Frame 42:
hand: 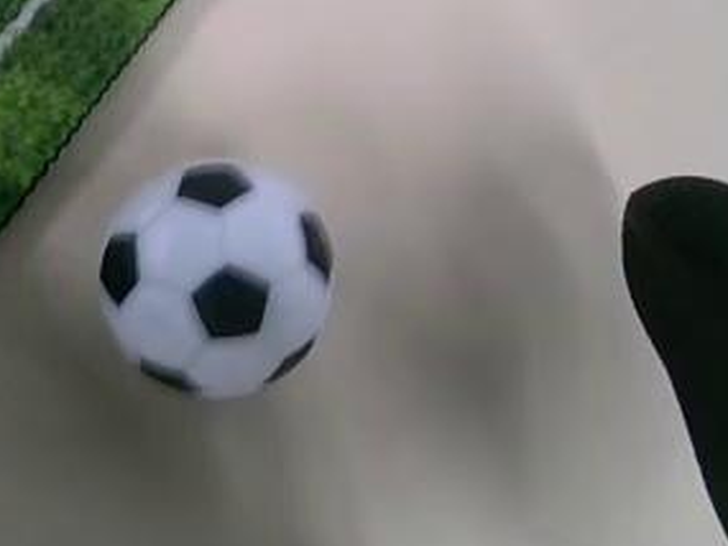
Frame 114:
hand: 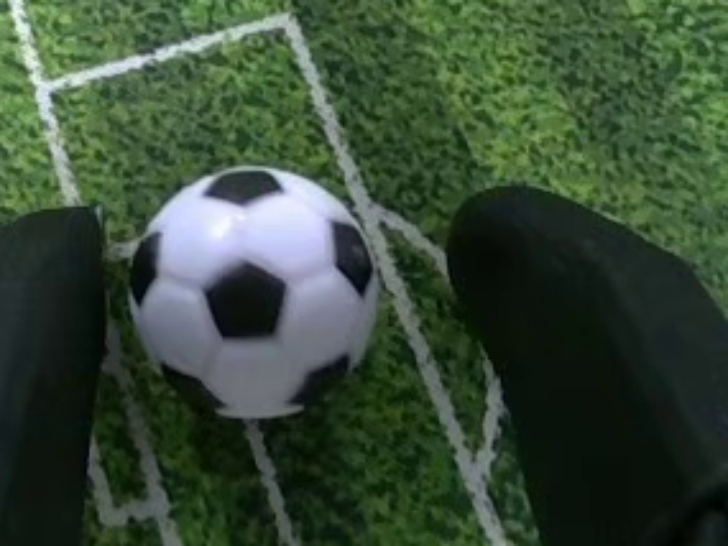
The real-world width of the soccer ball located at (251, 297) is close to 2 centimetres.
